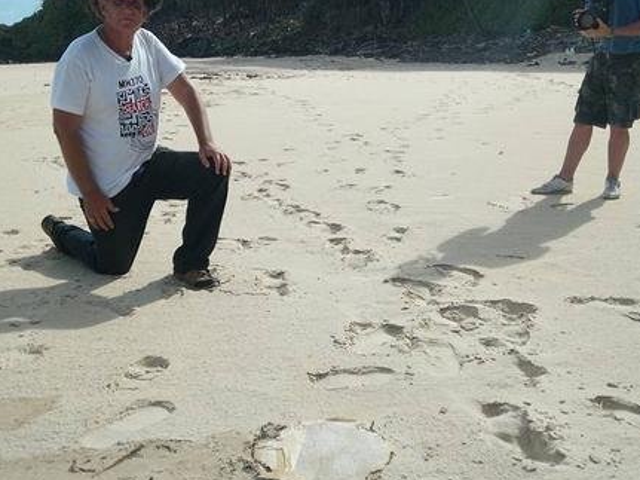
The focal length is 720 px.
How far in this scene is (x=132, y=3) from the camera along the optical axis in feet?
9.71

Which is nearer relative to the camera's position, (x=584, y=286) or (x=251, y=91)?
(x=584, y=286)

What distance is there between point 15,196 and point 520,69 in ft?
36.9

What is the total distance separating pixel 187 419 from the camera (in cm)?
210

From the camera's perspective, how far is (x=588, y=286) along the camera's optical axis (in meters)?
3.04

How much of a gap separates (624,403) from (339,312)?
1.08 meters

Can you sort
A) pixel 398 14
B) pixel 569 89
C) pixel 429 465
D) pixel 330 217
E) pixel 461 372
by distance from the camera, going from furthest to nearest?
pixel 398 14
pixel 569 89
pixel 330 217
pixel 461 372
pixel 429 465

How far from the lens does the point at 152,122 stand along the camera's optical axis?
10.7 feet

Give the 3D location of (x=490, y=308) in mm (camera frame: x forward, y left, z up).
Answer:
(2832, -666, -266)

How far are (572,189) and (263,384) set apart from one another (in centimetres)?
300

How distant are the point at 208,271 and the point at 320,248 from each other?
63 cm

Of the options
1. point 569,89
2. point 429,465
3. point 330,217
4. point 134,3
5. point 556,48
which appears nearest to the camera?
point 429,465

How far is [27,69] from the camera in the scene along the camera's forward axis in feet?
58.1

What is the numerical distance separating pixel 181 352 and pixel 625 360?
1488mm

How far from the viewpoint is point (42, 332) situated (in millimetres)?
2685

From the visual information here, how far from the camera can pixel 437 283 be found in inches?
122

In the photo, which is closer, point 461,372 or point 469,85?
point 461,372

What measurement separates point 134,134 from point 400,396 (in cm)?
171

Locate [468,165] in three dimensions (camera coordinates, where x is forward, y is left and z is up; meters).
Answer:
(5.21, -1.07, 0.53)

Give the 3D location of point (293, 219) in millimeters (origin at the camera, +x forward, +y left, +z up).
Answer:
(4087, 151, 118)

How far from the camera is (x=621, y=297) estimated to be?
2.89 m

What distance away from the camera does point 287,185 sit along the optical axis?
191 inches

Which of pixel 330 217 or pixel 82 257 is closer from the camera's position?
pixel 82 257
